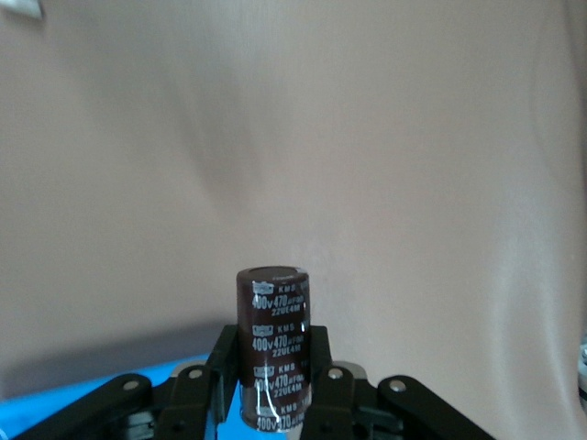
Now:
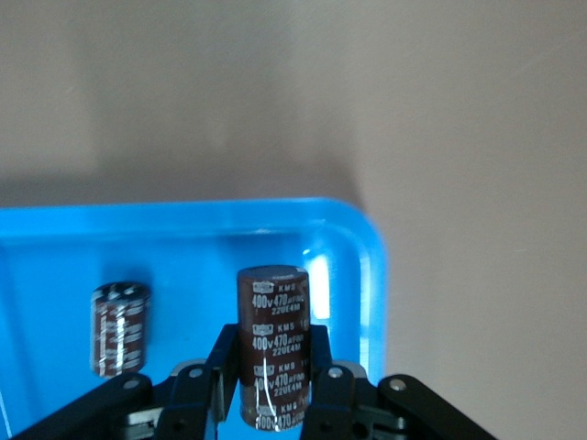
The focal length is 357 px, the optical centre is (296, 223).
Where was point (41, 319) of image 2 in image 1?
out of view
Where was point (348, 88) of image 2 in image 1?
[231, 272]
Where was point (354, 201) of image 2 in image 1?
hidden
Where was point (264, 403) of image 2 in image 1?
moved
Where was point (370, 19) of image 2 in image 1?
[234, 230]
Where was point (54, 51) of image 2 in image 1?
[35, 289]
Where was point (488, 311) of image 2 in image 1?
hidden
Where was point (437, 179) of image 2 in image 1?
hidden
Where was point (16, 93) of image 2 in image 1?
[14, 318]
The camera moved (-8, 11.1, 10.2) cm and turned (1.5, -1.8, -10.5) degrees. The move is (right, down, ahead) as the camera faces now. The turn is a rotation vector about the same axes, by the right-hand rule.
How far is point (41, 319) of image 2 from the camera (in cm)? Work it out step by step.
In image 1: out of view, so can't triangulate
Depth ≈ 21.5 cm
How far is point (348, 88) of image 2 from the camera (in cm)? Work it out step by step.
In image 1: (231, 272)
Lens distortion: small
With the camera's turn undone = (231, 272) rotated by (-1.5, 1.8, 10.5) degrees = (234, 270)
Parallax in y = 270 − 88 = 182 px
Pixels from centre = 270 − 223 = 47 px
Depth = (focal length × move down − pixels from centre × move ahead) ÷ parallax = (357 × 11.1 − 47 × 10.2) ÷ 182 = (3962.7 − 479.4) ÷ 182 = 3483.3 ÷ 182 = 19.1 cm
